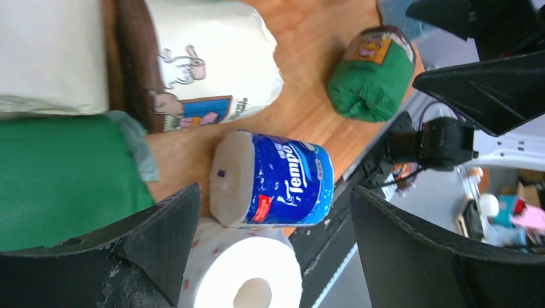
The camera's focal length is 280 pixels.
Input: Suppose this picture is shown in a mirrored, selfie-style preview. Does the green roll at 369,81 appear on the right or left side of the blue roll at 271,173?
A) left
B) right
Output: A)
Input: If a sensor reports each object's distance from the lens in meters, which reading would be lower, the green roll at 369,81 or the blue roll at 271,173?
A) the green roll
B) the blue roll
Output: B)
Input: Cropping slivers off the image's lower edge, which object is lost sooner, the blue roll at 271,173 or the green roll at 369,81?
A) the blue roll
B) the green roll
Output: A)
